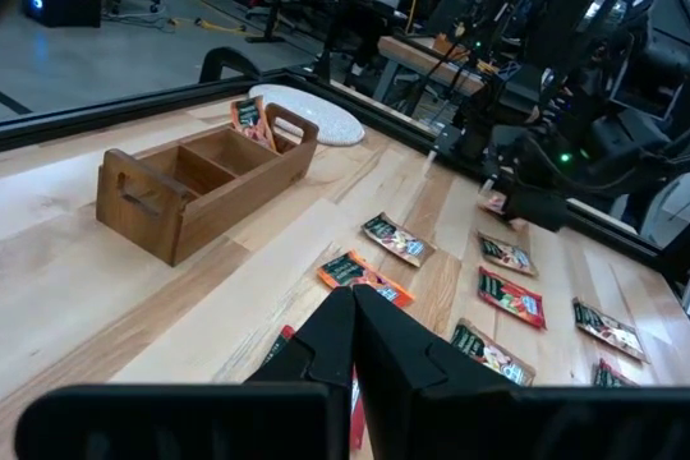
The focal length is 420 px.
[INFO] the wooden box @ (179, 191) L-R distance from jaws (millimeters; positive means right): -104
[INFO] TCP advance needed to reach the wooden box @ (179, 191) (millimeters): 176
